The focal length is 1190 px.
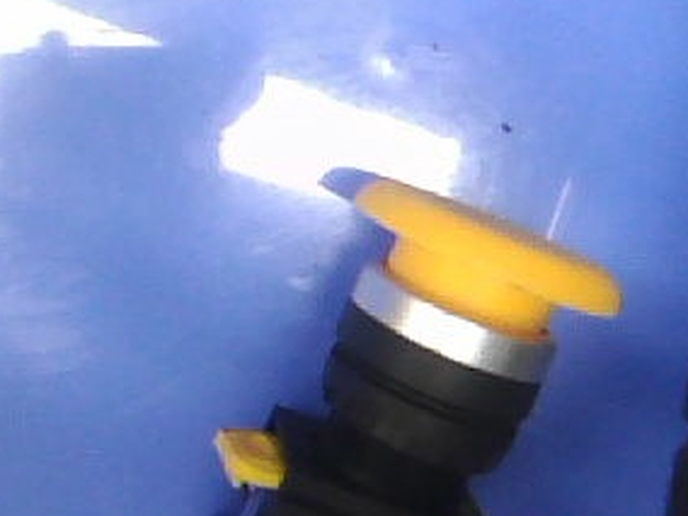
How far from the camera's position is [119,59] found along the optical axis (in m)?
0.175

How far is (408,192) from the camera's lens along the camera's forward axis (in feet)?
0.561

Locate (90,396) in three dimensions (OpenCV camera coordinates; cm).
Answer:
(-3.9, 2.1, 18.1)

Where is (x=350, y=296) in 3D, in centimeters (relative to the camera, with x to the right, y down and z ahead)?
(0.1, 0.5, 16.9)

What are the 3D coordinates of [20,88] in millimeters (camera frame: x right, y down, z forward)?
(-48, -25, 174)

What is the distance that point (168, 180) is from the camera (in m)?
0.179

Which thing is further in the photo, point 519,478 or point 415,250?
point 519,478

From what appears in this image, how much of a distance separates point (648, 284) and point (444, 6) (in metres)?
0.054

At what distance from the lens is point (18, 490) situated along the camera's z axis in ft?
0.595

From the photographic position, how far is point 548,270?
15.7 centimetres

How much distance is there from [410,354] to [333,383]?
1.3 centimetres

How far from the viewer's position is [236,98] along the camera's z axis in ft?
0.586

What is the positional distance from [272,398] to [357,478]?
1.04 inches

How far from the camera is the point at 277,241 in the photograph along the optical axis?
18.3 centimetres

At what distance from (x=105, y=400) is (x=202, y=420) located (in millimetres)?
15

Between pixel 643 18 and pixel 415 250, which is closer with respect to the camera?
pixel 415 250

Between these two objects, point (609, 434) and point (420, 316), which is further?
point (609, 434)

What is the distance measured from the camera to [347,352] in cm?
16.6

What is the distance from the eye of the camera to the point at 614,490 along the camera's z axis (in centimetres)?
19.6

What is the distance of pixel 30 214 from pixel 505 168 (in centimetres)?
7.3
